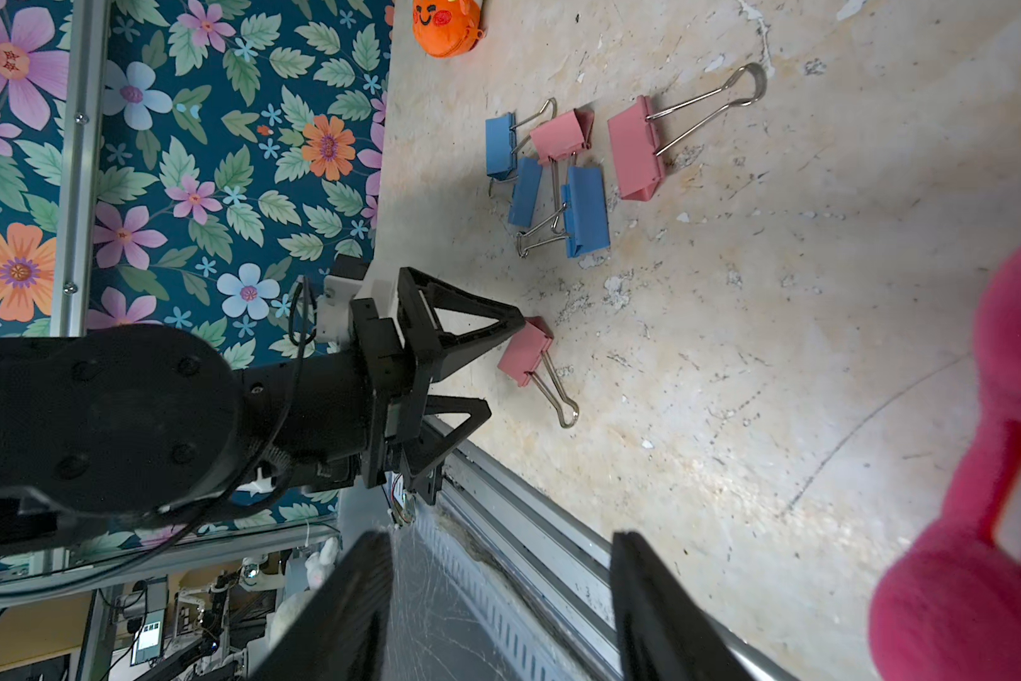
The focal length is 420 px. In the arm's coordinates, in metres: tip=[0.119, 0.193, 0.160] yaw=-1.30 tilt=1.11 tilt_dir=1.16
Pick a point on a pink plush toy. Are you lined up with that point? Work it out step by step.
Pink plush toy: at (949, 612)
Going straight down, the gripper lands at: (808, 474)
Error right in the picture ~ 0.053 m
Error up in the picture ~ -0.012 m
Picture right, in the arm's axes = (cos(yaw), sin(yaw)) = (cos(-1.30), sin(-1.30)) = (0.267, -0.964)
Picture up, in the arm's axes = (-sin(yaw), cos(yaw)) = (0.964, 0.267)
Move = error right * picture right + error up * picture up = 0.053 * (0.267, -0.964) + (-0.012) * (0.964, 0.267) = (0.003, -0.054) m
Goal = tip + move = (0.119, 0.193) + (0.003, -0.054) = (0.122, 0.139) m
Distance to move = sqrt(0.003**2 + (-0.054)**2) = 0.054 m
Lined up (within 0.02 m)? 0.054 >= 0.02, so no
